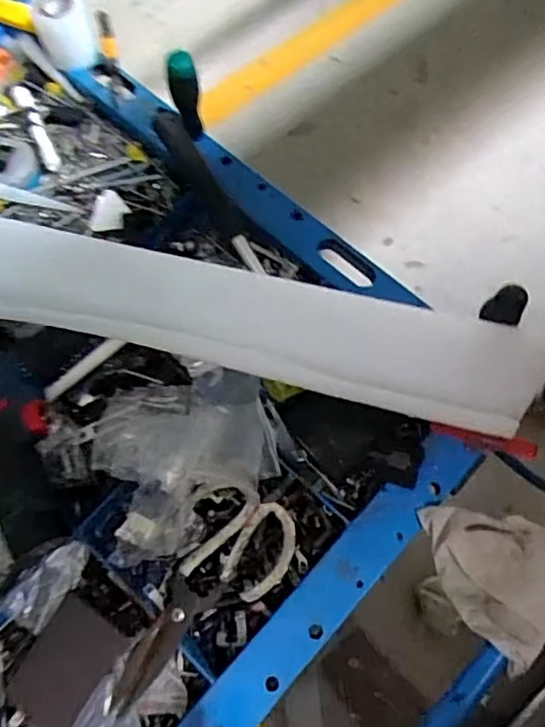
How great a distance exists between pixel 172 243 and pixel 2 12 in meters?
0.412

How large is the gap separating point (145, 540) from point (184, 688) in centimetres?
12.3

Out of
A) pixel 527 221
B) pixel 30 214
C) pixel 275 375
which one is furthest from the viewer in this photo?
pixel 527 221

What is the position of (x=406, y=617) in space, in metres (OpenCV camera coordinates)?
(0.252, 0.478, 1.211)

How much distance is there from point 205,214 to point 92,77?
0.247 metres

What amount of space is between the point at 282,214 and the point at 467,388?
0.915ft

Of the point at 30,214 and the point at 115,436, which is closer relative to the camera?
the point at 115,436

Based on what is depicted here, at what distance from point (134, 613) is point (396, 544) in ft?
0.756

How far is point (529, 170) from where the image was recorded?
150.0cm

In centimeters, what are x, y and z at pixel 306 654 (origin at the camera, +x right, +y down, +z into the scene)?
(2.8, 23.8, 53.1)

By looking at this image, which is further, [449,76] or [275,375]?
[449,76]

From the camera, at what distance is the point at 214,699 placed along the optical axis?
52.0cm

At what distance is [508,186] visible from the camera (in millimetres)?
1500

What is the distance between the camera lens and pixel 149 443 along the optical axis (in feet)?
1.906

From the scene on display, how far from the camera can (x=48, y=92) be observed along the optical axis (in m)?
0.772

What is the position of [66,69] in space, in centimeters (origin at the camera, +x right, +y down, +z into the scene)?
(-25.1, -35.9, 77.0)

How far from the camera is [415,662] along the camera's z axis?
119.9 cm

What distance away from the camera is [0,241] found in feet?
1.783

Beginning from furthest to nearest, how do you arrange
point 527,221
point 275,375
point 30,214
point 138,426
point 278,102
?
point 278,102 > point 527,221 > point 30,214 > point 138,426 > point 275,375

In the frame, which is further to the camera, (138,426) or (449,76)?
(449,76)

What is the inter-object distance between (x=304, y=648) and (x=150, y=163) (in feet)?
1.758

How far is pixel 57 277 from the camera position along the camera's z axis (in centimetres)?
54.9

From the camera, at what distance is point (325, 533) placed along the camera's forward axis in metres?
0.566
